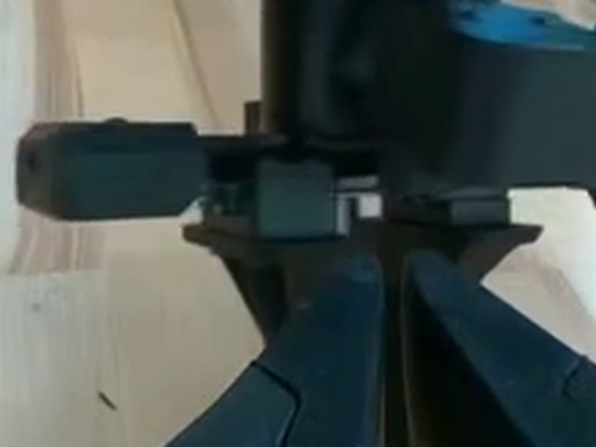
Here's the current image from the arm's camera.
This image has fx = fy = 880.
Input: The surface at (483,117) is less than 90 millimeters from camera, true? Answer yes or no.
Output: no
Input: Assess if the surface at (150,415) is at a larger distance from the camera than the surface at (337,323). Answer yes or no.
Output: yes
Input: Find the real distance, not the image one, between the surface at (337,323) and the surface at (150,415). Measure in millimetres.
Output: 198 millimeters
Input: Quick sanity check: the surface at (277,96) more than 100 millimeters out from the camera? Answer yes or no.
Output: yes
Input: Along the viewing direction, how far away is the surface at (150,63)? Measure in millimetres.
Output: 404 millimeters
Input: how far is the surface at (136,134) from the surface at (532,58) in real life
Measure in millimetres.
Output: 88 millimeters
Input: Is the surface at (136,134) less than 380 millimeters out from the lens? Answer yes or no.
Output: yes
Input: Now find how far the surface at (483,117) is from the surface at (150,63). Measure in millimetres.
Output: 254 millimeters
